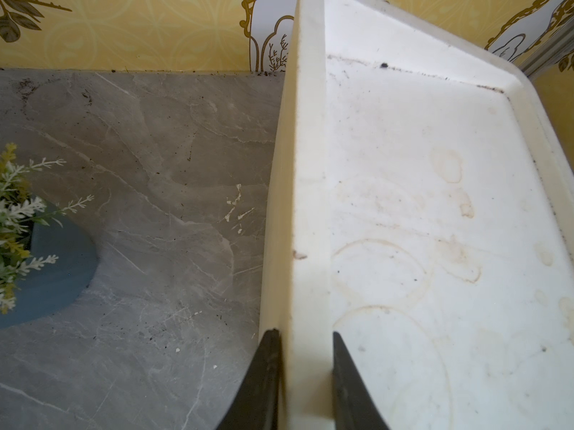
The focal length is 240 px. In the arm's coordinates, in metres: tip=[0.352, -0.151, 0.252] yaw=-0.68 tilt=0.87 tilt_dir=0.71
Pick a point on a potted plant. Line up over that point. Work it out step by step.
Potted plant: at (10, 287)
Going straight down, the gripper lands at: (296, 345)
Offset right in the image ≈ -0.189 m
Offset up in the image ≈ 0.029 m
Image right, in the arm's axes = (cos(yaw), sin(yaw)) = (cos(-0.68), sin(-0.68)) = (0.778, -0.629)
Image up, in the arm's axes = (-sin(yaw), cos(yaw)) = (0.629, 0.778)
Move = offset right × image right + offset up × image up = -0.189 × (0.778, -0.629) + 0.029 × (0.629, 0.778) = (-0.129, 0.141) m
Target = tip + move = (0.352, -0.151) + (-0.129, 0.141) = (0.223, -0.010) m
Distance to move = √((-0.129)² + 0.141²) = 0.191 m
Already lined up (within 0.02 m)? 0.191 ≥ 0.02, so no
